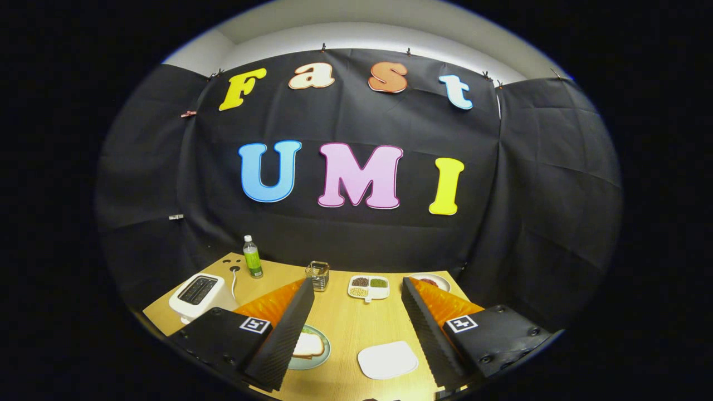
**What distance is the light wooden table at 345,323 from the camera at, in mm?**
Its depth is about 451 millimeters.

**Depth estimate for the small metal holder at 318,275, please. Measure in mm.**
Roughly 624 millimeters.

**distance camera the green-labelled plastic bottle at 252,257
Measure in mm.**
Maybe 626 millimeters.

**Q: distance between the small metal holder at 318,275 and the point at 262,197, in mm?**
Approximately 495 millimeters.

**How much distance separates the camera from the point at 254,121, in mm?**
722 millimeters.

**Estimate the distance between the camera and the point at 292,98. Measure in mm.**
Roughly 711 millimeters from the viewpoint.

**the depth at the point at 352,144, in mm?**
Maybe 759 millimeters.

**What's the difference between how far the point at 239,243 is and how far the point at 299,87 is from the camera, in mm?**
It's 140 millimeters deeper.

